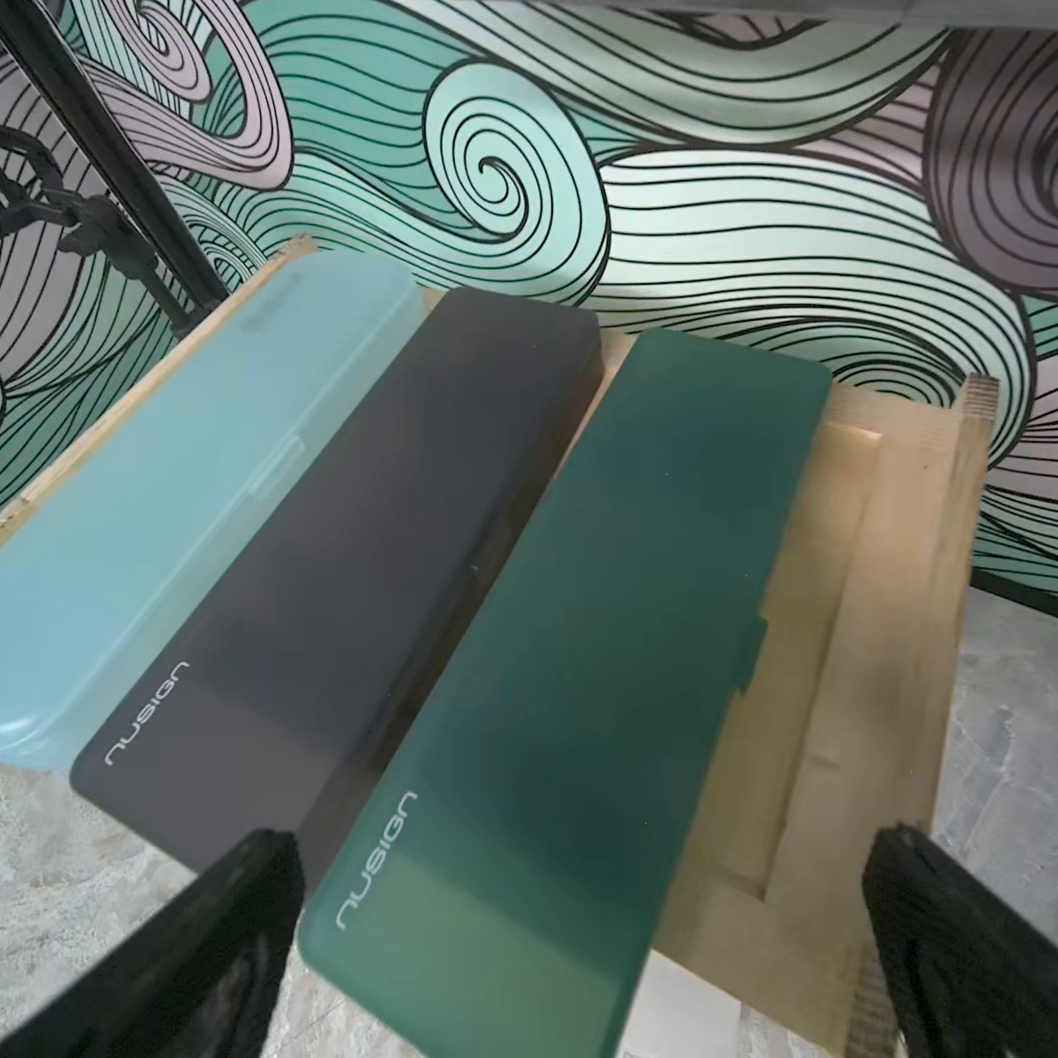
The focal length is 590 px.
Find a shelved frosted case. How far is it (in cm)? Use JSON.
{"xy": [478, 923], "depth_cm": 13.5}
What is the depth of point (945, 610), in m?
0.166
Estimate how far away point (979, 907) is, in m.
0.076
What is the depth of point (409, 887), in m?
0.139
